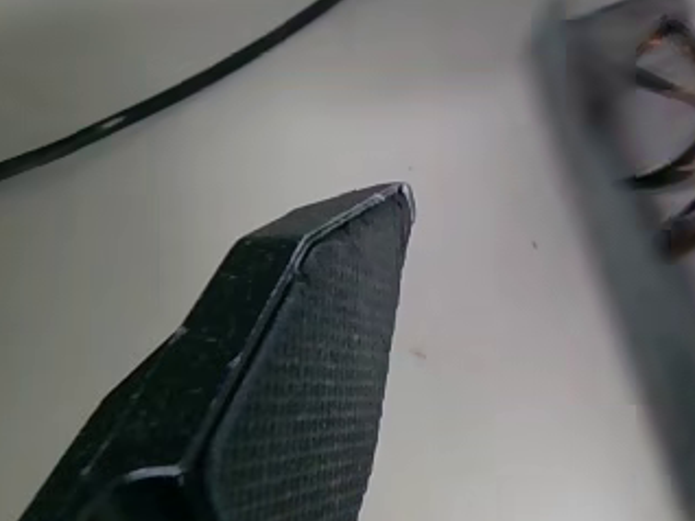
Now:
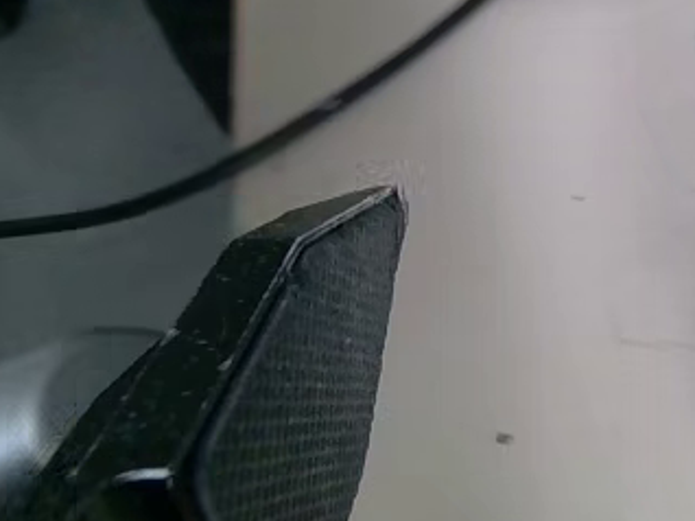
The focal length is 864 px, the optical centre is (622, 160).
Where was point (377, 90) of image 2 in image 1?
[77, 169]
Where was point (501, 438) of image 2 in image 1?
hidden
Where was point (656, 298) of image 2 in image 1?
hidden
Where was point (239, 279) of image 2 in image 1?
on the gripper
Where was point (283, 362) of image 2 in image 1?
on the gripper
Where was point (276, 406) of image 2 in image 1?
on the gripper
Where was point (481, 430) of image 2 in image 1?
hidden
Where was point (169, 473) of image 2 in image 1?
on the gripper
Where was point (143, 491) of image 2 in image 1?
on the gripper
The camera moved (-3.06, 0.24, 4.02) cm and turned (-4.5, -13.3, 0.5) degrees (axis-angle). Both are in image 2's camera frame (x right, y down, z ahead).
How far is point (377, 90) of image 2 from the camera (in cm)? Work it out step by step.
In image 1: (77, 169)
Lens distortion: too large to triangulate
Depth by eye ≈ 25.2 cm
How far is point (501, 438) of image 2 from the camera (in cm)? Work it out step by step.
In image 1: hidden, so can't triangulate
Depth by eye ≈ 17.8 cm
